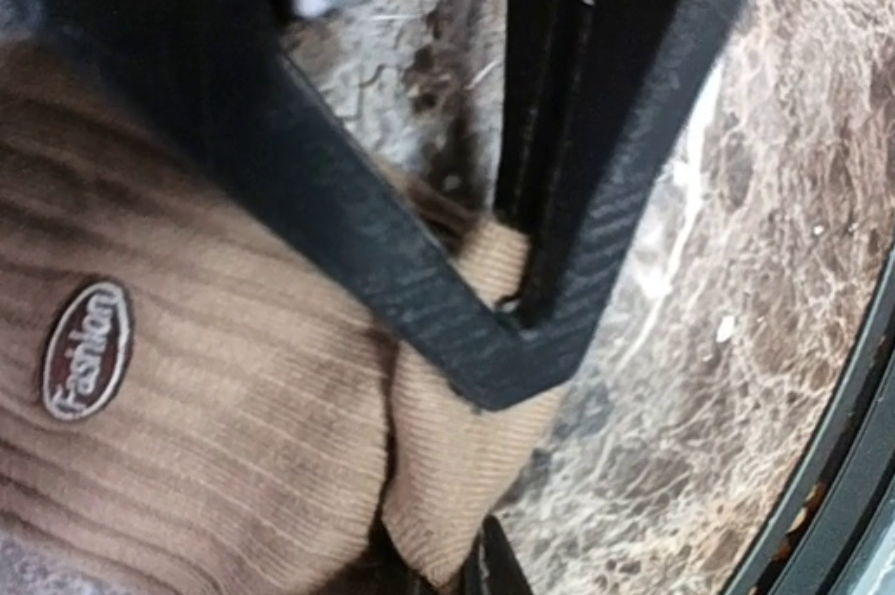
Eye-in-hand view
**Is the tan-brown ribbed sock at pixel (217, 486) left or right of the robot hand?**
left

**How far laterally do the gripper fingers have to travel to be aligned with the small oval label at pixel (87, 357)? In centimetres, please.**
left: 5.9 cm

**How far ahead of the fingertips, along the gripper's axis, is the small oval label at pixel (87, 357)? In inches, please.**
0.2 in

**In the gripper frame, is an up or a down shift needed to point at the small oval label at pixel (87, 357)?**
up

